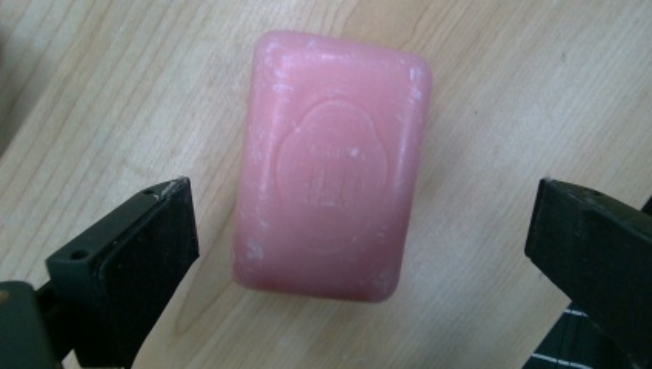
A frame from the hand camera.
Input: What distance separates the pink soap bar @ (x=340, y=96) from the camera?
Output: Roughly 9.2 centimeters.
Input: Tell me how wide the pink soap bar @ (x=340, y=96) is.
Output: Roughly 4.9 centimeters.
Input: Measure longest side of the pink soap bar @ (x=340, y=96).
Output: Roughly 7.3 centimeters.
